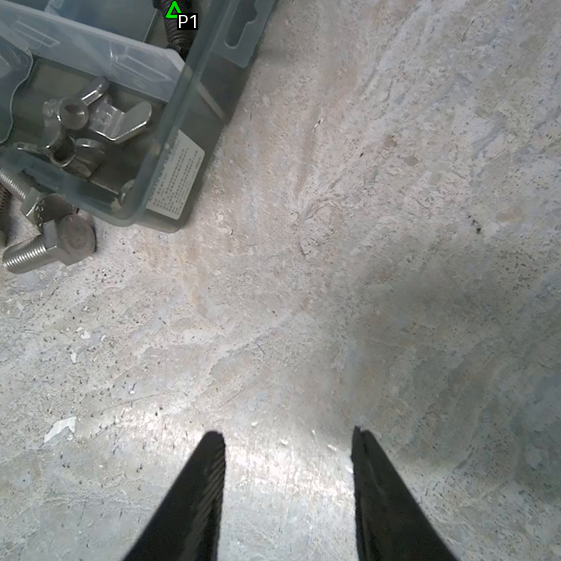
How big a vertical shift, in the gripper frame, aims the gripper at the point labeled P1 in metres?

Up by 0.107 m.

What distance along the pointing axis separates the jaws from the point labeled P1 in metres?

Around 0.165 m.

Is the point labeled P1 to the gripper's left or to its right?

Left.

